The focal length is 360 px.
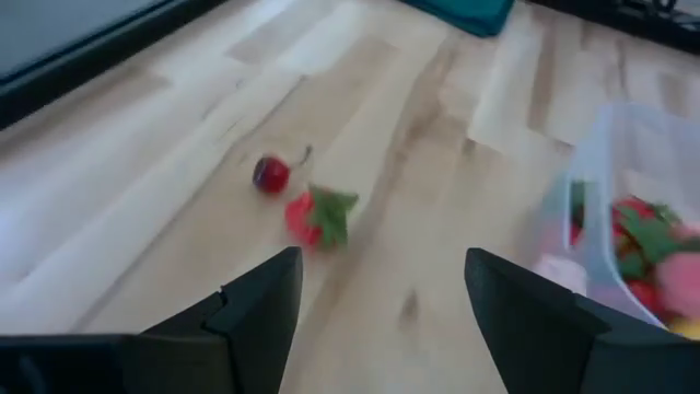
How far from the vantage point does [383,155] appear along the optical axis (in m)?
0.258

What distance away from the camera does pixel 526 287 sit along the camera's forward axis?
0.253 ft

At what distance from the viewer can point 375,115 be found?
0.933 feet

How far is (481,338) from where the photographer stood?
7.36 inches

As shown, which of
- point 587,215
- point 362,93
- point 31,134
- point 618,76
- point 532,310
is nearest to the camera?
point 532,310

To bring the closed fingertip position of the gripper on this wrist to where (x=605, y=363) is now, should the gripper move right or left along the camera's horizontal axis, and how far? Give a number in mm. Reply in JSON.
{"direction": "right", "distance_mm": 30}

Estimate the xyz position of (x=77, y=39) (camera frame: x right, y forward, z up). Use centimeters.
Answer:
(-20.5, 26.0, 11.9)

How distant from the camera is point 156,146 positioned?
23.5cm

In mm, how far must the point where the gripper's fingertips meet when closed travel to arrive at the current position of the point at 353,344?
85

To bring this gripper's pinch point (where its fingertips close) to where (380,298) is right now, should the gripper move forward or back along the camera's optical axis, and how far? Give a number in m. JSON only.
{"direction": "forward", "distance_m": 0.083}

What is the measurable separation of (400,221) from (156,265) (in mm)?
141

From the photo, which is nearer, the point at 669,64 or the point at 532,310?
the point at 532,310

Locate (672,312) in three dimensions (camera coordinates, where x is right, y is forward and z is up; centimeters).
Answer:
(15.9, 17.5, -5.6)

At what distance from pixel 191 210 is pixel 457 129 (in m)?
0.207

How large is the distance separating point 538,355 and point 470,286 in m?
0.032

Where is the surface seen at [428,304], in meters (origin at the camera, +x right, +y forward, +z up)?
(0.041, 0.194, -0.057)

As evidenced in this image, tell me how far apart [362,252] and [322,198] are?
0.135 ft

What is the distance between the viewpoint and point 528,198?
25.3cm

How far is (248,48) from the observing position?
315 millimetres

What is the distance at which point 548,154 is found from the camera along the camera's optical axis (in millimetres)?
286

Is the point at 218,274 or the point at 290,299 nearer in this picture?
the point at 290,299

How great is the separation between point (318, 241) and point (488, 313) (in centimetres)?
12.7

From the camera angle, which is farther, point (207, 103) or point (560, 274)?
point (207, 103)

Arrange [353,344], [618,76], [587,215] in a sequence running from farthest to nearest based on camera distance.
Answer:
1. [618,76]
2. [587,215]
3. [353,344]

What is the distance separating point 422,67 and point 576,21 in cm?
27.4

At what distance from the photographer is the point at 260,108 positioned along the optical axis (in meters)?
0.271

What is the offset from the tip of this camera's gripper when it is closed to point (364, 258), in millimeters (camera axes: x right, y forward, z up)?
(-3, 97, -15)
